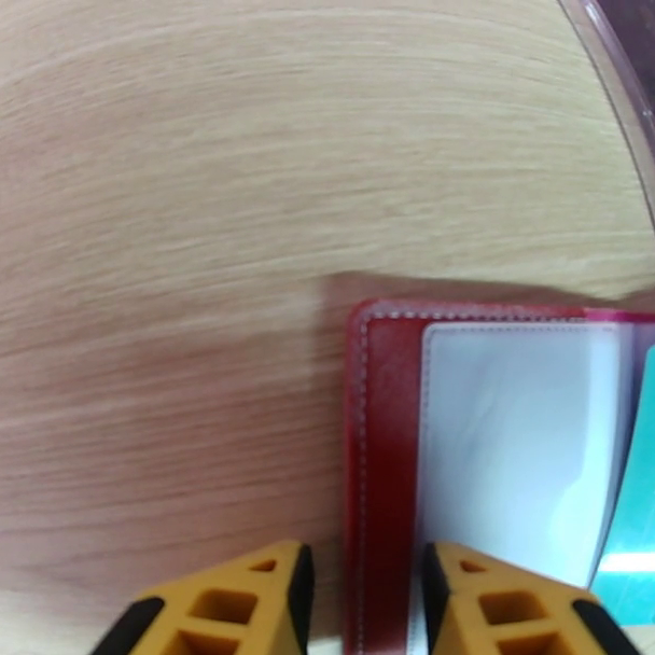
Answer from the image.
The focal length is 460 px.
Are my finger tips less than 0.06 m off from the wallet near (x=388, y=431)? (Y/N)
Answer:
Y
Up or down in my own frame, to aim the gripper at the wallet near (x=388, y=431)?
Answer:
up
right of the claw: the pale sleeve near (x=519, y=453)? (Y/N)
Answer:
Y
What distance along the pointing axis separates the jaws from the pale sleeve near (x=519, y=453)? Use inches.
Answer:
0.5 in
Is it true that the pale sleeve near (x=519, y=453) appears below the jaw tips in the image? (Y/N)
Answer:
N
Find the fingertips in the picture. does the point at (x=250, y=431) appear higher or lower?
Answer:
higher
